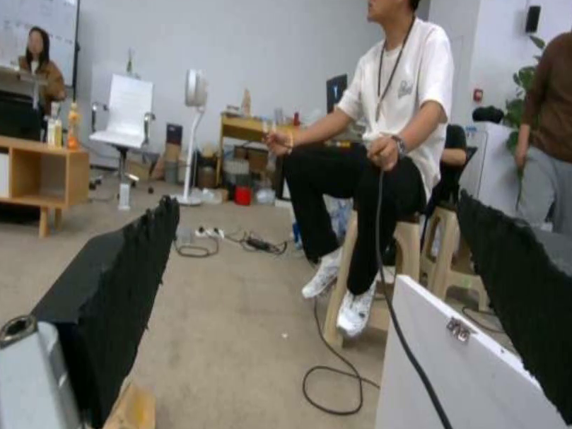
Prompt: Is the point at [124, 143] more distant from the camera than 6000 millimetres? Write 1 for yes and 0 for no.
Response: 0

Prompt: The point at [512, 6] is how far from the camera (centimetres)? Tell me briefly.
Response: Along the camera's viewing axis, the point at [512, 6] is 395.1 centimetres out.

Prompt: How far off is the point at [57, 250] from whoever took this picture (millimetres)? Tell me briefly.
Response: The depth of the point at [57, 250] is 1896 millimetres.

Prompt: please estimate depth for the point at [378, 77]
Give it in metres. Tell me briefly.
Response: In camera coordinates, the point at [378, 77] has a depth of 1.513 metres.

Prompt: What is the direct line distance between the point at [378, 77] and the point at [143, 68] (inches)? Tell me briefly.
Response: The 3D distance between the point at [378, 77] and the point at [143, 68] comes to 172.3 inches.

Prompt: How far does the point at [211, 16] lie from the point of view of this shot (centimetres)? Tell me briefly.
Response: The depth of the point at [211, 16] is 502.8 centimetres.

